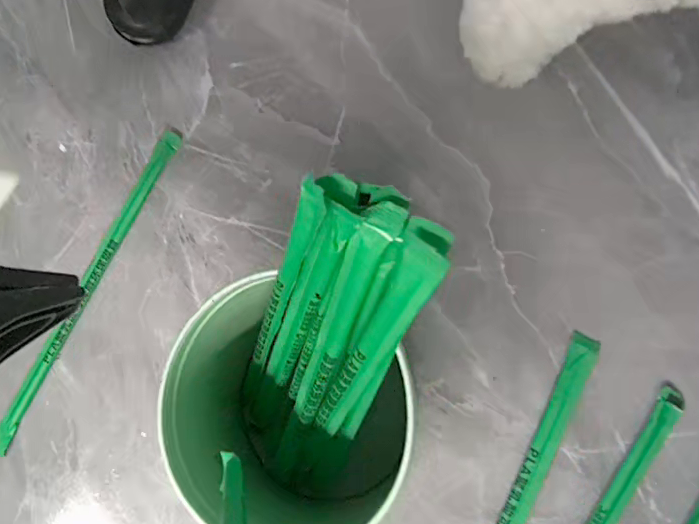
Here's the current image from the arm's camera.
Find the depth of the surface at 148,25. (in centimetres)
Estimated at 44 centimetres.
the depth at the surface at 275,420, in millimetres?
355 millimetres from the camera.
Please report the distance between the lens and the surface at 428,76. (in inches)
It's about 18 inches away.
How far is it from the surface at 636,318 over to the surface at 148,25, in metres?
Roughly 0.34 metres in a straight line.
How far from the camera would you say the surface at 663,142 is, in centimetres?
I'd say 43 centimetres.
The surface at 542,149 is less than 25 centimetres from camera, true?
no
